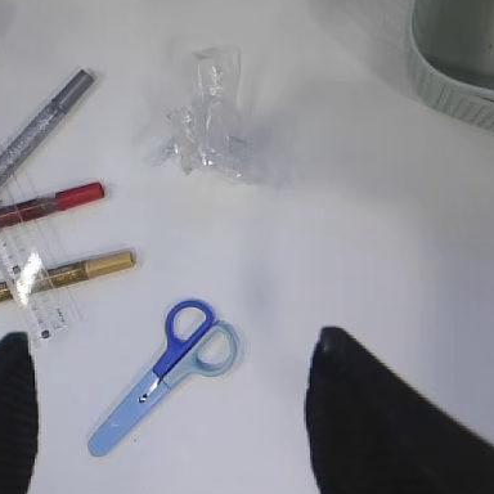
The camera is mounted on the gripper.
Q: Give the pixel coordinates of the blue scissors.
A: (165,375)
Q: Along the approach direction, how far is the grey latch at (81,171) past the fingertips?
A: Not in the image
